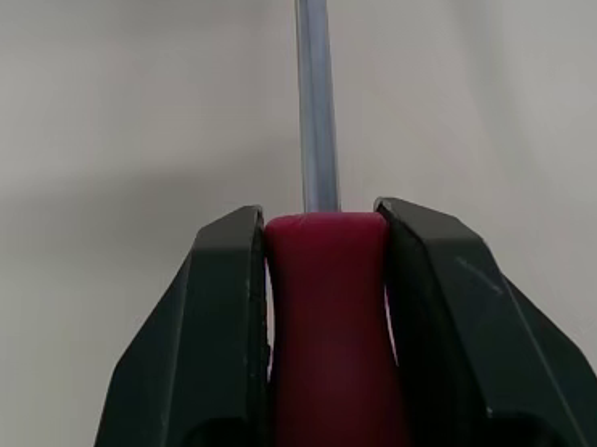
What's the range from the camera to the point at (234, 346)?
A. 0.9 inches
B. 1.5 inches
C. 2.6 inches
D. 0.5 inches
C
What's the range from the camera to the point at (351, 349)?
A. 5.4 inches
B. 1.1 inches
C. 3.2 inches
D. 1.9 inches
C
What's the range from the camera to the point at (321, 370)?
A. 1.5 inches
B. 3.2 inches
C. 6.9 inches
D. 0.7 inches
B
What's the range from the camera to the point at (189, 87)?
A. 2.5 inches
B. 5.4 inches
B
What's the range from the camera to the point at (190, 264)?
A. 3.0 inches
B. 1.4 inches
A
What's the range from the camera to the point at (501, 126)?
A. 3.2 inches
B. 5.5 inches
B
